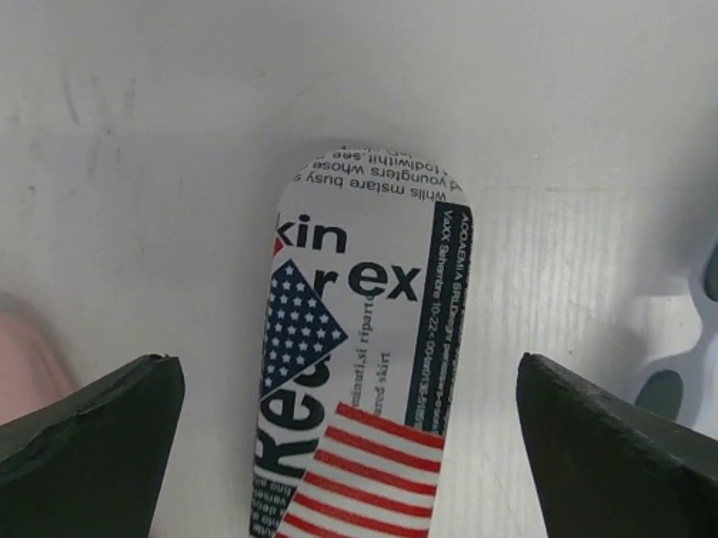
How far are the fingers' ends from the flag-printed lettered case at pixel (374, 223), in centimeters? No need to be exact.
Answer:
5
